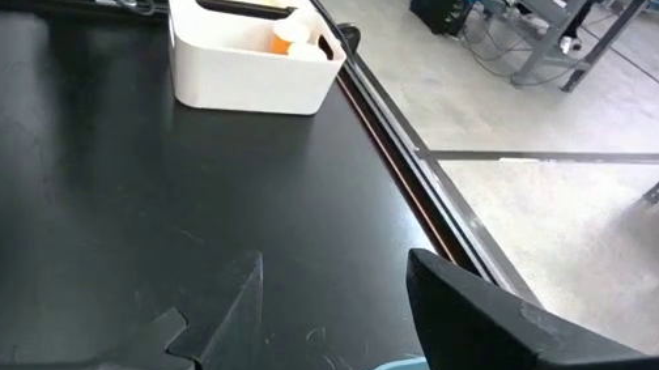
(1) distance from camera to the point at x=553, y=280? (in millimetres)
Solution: It's about 1803 millimetres away.
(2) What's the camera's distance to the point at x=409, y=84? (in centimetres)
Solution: The camera is 271 centimetres from the point at x=409, y=84.
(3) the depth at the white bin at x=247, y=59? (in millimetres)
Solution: Around 446 millimetres.
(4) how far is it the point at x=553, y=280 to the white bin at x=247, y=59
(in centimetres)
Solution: The distance is about 177 centimetres.
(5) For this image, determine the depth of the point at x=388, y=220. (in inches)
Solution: Roughly 18 inches.
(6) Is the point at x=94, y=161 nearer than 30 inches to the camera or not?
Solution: yes
